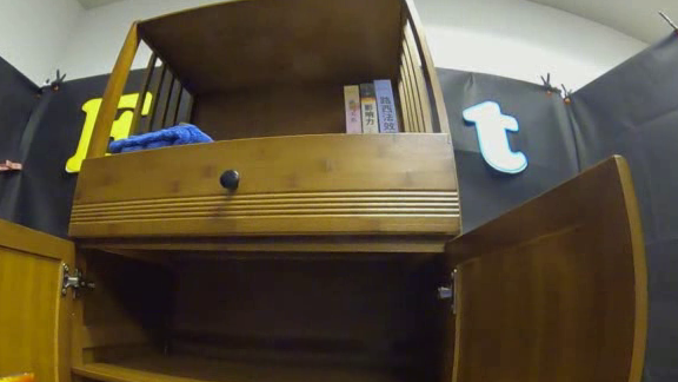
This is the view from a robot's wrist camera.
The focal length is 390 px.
the spot at pixel (225, 39) / the wooden shoe cabinet at (266, 197) distance: 547 mm
distance camera to the wooden shoe cabinet at (266, 197): 475 mm
the spot at pixel (110, 5) depth value: 1752 mm
farther from lens, the spot at pixel (345, 5) or the spot at pixel (420, 202): The spot at pixel (345, 5)
camera range to the spot at pixel (498, 184): 1033 mm
the spot at pixel (339, 380) depth estimate: 529 mm
the spot at pixel (225, 39)/the spot at pixel (306, 109) farther from lens: The spot at pixel (306, 109)
